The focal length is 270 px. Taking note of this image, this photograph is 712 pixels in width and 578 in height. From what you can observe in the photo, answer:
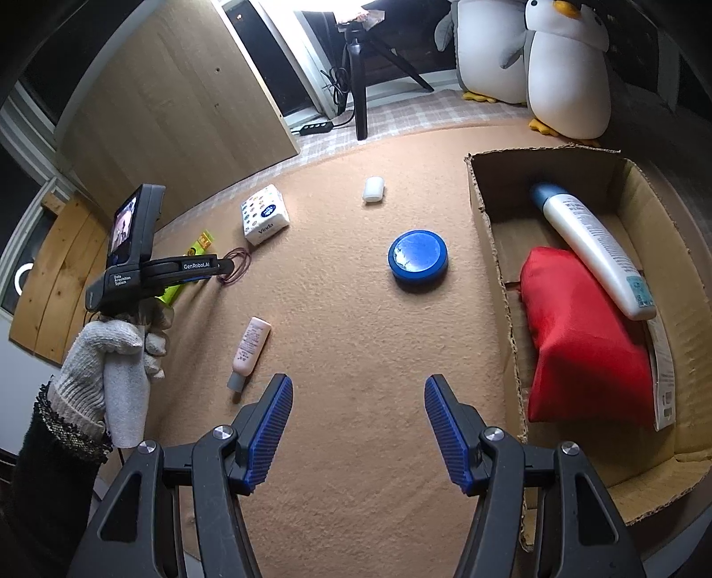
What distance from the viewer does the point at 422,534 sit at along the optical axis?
0.139m

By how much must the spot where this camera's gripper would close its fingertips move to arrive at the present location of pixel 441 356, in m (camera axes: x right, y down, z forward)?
(0.061, -0.001, 0.063)

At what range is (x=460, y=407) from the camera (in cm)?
9.0

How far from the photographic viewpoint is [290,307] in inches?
10.33

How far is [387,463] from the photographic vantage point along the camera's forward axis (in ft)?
0.566

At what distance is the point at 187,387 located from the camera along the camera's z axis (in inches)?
10.73

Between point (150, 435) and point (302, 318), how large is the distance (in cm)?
28.5

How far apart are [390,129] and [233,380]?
1.285 feet

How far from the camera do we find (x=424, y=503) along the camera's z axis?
150 millimetres

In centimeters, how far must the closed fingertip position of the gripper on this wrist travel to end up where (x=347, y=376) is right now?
8.5

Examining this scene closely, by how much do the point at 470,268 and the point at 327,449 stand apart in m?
0.184

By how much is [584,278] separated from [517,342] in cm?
6.9

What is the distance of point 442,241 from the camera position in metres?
0.217

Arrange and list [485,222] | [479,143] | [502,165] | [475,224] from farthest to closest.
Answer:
[479,143] > [475,224] > [502,165] > [485,222]

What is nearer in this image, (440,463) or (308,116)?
(440,463)

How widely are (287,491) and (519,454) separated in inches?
7.68

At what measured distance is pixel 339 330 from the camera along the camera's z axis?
0.232 metres

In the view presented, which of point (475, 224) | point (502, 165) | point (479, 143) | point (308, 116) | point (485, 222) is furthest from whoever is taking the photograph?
point (308, 116)

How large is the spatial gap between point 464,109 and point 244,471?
0.480 meters

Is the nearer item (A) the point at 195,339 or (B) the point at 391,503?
(B) the point at 391,503

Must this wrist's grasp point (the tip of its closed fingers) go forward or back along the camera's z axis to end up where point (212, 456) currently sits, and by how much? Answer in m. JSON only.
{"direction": "back", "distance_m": 0.069}

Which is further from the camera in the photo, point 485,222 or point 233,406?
point 233,406

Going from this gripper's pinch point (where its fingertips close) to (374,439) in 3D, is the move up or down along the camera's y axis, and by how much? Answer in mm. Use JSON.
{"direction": "down", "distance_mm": 59}

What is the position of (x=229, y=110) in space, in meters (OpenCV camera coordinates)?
(-0.207, -0.323, 0.324)

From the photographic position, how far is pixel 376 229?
10.40 inches

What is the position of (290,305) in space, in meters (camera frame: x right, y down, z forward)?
(-0.065, -0.003, 0.262)

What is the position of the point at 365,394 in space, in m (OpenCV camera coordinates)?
(0.006, 0.065, 0.201)
